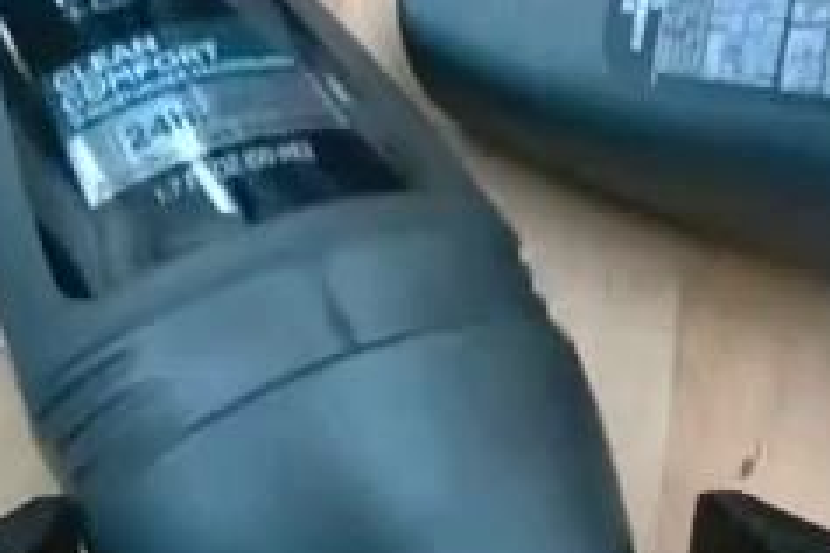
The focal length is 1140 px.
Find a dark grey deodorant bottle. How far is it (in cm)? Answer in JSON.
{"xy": [285, 516], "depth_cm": 8.8}
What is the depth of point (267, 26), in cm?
10.7
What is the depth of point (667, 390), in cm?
13.0
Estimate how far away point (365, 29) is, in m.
0.147
